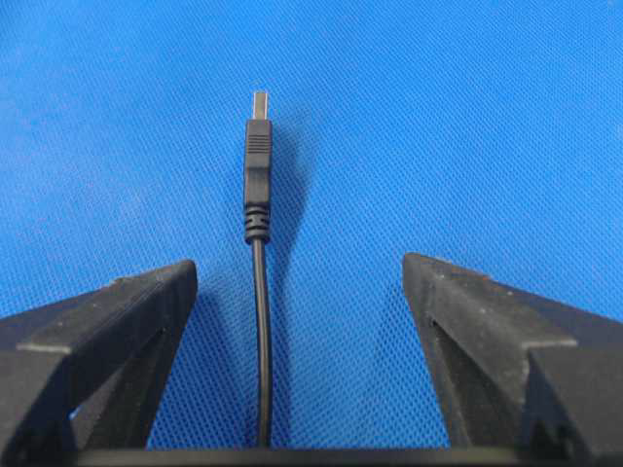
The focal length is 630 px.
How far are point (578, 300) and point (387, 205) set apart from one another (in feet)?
0.180

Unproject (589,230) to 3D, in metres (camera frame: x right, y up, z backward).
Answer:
(0.076, 0.003, -0.170)

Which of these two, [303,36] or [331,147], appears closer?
[331,147]

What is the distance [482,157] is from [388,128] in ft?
0.094

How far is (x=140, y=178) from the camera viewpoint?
185 mm

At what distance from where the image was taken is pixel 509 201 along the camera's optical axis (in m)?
0.175

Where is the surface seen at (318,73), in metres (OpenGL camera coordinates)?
(0.004, 0.055, -0.204)

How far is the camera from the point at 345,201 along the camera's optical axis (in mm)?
178

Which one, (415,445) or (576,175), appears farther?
(576,175)

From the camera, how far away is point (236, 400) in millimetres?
151

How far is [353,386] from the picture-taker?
0.498 feet

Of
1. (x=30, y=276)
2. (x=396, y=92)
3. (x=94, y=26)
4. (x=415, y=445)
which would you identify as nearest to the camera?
(x=415, y=445)

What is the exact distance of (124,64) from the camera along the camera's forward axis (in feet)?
0.690

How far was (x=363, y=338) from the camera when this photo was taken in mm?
158

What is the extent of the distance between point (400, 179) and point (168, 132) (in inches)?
2.84

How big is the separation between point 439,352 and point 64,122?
13.5 cm

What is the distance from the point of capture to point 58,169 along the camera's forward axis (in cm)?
18.7

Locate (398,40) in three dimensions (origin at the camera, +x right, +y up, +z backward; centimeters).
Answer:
(3.0, 6.7, -21.1)

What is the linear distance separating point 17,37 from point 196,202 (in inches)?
3.88

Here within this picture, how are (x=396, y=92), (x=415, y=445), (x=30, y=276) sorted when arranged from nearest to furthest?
(x=415, y=445) → (x=30, y=276) → (x=396, y=92)

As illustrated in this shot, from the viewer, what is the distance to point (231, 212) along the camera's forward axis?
179 millimetres

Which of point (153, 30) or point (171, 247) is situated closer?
point (171, 247)

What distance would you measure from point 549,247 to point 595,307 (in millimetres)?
19
